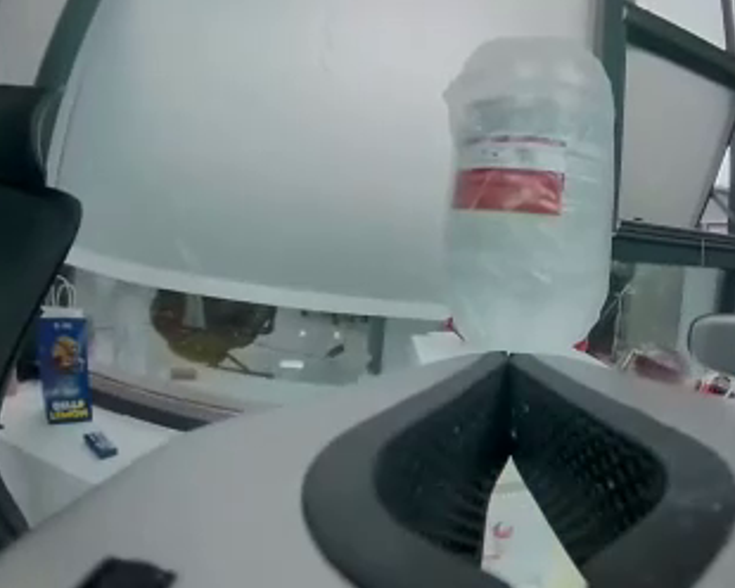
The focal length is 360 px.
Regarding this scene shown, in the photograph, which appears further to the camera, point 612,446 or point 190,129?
point 190,129

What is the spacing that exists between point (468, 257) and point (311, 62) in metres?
0.783

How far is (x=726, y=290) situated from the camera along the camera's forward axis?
3.345ft

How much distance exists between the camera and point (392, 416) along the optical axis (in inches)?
3.42

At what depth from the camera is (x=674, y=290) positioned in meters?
1.071

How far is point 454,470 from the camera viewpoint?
9.5 centimetres

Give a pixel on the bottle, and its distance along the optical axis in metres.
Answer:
(529,195), 0.383 metres

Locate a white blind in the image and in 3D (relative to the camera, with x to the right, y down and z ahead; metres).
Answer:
(299, 119), at (-0.205, -0.449, 0.930)

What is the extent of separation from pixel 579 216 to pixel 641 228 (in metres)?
0.759

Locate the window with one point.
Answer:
(672, 1)

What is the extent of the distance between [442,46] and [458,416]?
106.3 centimetres

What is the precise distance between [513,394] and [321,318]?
3.160ft

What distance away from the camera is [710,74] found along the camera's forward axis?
31.38 inches

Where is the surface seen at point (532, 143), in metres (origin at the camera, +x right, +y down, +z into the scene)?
(0.189, -0.176, 0.368)

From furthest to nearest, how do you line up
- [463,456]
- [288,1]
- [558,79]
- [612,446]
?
[288,1], [558,79], [463,456], [612,446]

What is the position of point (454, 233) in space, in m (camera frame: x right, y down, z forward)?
(0.113, -0.079, 0.474)

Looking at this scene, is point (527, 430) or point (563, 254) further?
point (563, 254)

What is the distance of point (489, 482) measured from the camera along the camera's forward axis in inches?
4.24

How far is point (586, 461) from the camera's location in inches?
2.96

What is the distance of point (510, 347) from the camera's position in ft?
1.504
